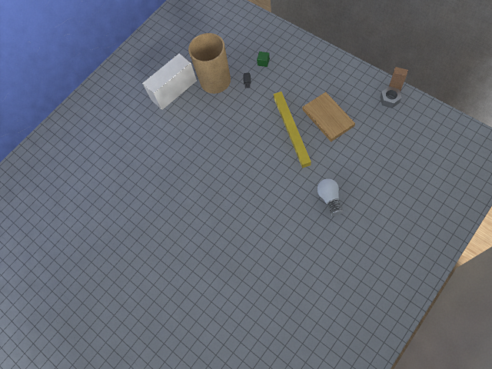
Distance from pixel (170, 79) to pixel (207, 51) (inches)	4 inches
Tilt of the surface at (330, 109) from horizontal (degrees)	0°
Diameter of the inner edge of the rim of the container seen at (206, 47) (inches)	3 inches
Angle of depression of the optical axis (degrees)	67°
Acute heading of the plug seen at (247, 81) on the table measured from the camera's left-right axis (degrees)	87°
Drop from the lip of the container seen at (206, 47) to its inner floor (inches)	4 inches
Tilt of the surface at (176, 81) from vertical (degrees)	0°
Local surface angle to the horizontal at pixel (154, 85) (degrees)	1°
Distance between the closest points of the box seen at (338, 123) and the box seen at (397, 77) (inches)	5 inches
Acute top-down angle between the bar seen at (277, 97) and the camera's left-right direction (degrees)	73°
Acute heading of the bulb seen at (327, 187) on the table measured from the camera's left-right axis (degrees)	74°
